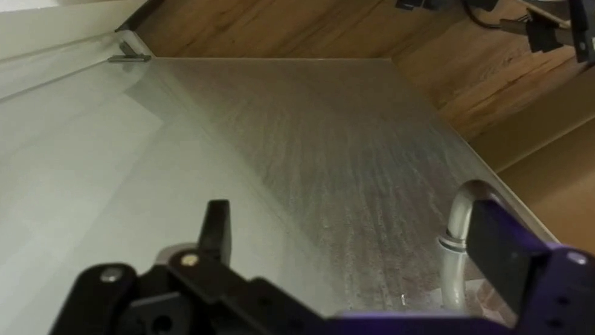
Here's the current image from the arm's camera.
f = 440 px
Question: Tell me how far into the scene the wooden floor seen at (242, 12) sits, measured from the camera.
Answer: 121.6 centimetres

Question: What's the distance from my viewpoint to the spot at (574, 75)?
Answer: 123.4 centimetres

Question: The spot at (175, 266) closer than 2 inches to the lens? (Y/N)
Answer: N

